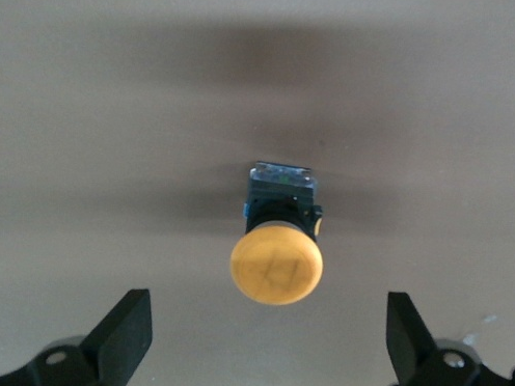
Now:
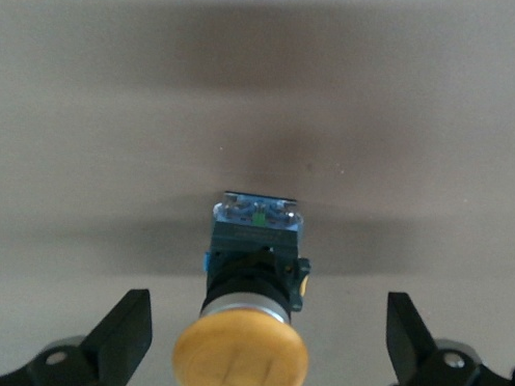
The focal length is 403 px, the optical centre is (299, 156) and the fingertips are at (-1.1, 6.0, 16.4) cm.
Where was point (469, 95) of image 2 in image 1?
[442, 90]
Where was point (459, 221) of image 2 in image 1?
[436, 188]
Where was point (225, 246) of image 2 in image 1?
[261, 195]
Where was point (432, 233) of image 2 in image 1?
[415, 197]
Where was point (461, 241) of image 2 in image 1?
[438, 204]
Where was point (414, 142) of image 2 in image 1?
[401, 126]
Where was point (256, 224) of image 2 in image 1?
[282, 183]
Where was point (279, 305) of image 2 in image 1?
[302, 230]
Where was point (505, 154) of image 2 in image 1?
[470, 135]
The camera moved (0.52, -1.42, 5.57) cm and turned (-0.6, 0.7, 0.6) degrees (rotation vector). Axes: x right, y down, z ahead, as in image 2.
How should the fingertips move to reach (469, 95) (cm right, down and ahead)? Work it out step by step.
Match in image 1: (442, 90)
Lens distortion: small
Corrected for the turn = (442, 90) rotated by (0.6, -0.7, -0.6) degrees = (436, 84)
Shift in x = 436 − 469 = -33 px
Pixels from centre = 436 − 299 = 137 px
Depth = (focal length × move right − pixels from centre × move ahead) / shift = (403 × 0.52 − 137 × 5.57) / (-33) = (209.56 − 763.09) / (-33) = -553.53 / (-33) = 16.8 cm
Right of the camera = (x − centre x) × depth / focal length = (469 − 299) × 16.8 / 403 = 7.1 cm
Down from the camera = (y − centre y) × depth / focal length = (95 − 156) × 16.8 / 403 = -2.5 cm
From the fingertips = (right, down, depth) − fingertips = (7.1, -2.5, 16.8) − (-1.1, 6.0, 16.4) = (8.2, -8.5, 0.4) cm
Between the fingers? no
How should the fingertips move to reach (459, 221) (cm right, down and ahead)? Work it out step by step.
Match in image 1: (436, 188)
Lens distortion: small
Corrected for the turn = (436, 188) rotated by (0.6, -0.7, -0.6) degrees = (431, 182)
Shift in y = 182 − 221 = -39 px
Pixels from centre = 182 − 156 = 26 px
Depth = (focal length × move down − pixels from centre × move ahead) / shift = (403 × (-1.42) − 26 × 5.57) / (-39) = (-572.26 − 144.82) / (-39) = -717.08 / (-39) = 18.4 cm
Right of the camera = (x − centre x) × depth / focal length = (459 − 299) × 18.4 / 403 = 7.3 cm
Down from the camera = (y − centre y) × depth / focal length = (221 − 156) × 18.4 / 403 = 3.0 cm
From the fingertips = (right, down, depth) − fingertips = (7.3, 3.0, 18.4) − (-1.1, 6.0, 16.4) = (8.4, -3.0, 2.0) cm
Between the fingers? no
